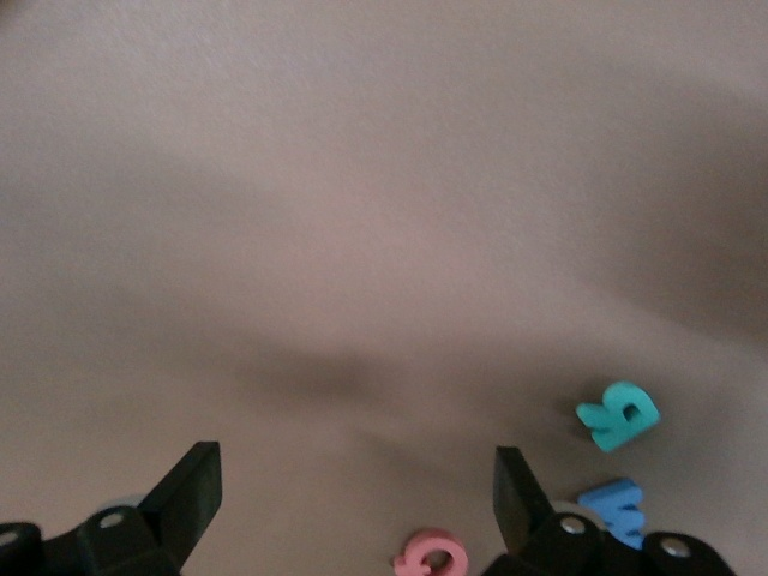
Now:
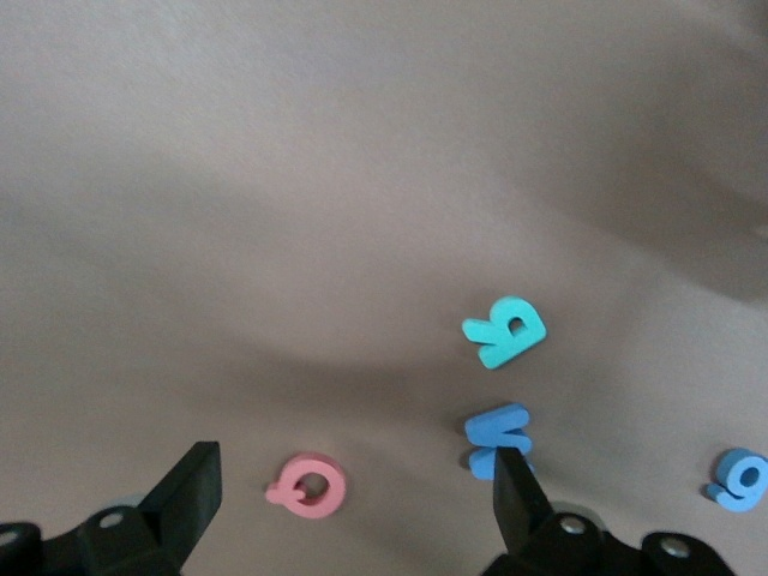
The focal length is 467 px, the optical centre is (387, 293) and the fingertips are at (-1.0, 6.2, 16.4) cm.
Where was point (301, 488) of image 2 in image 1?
[427, 563]
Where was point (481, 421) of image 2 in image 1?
[595, 496]
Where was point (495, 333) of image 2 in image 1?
[609, 418]
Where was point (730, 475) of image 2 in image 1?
out of view
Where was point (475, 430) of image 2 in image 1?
[589, 504]
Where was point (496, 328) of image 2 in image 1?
[610, 413]
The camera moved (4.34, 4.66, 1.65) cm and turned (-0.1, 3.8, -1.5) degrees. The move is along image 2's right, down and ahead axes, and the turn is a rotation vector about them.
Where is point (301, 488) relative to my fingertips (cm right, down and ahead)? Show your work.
Same point in image 1: (427, 563)
Lens distortion: small
Corrected for the turn = (427, 563) rotated by (0.1, -3.8, 1.5) degrees = (389, 562)
Parallax in x = 389 − 301 = 88 px
Pixels from centre = 389 − 387 = 2 px
Depth = (focal length × move right − pixels from centre × move ahead) / parallax = (467 × 4.34 − 2 × 1.65) / 88 = (2026.78 − 3.3) / 88 = 2023.48 / 88 = 23.0 cm
Right of the camera ≈ -4.3 cm
Down from the camera ≈ 9.8 cm
Offset = (right, down, depth) − fingertips = (-4.3, 9.8, 23.0) − (-1.0, 6.2, 16.4) = (-3.3, 3.6, 6.6) cm
Between the fingers? no
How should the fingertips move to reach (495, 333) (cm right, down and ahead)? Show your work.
Same point in image 1: (609, 418)
Lens distortion: small
Corrected for the turn = (609, 418) rotated by (0.1, -3.8, 1.5) degrees = (569, 419)
Parallax in y = 419 − 333 = 86 px
Pixels from centre = 419 − 293 = 126 px
Depth = (focal length × move down − pixels from centre × move ahead) / parallax = (467 × 4.66 − 126 × 1.65) / 86 = (2176.22 − 207.9) / 86 = 1968.32 / 86 = 22.9 cm
Right of the camera = (x − centre x) × depth / focal length = (495 − 387) × 22.9 / 467 = 5.3 cm
Down from the camera = (y − centre y) × depth / focal length = (333 − 293) × 22.9 / 467 = 2.0 cm
Offset = (right, down, depth) − fingertips = (5.3, 2.0, 22.9) − (-1.0, 6.2, 16.4) = (6.3, -4.2, 6.5) cm
Between the fingers? no
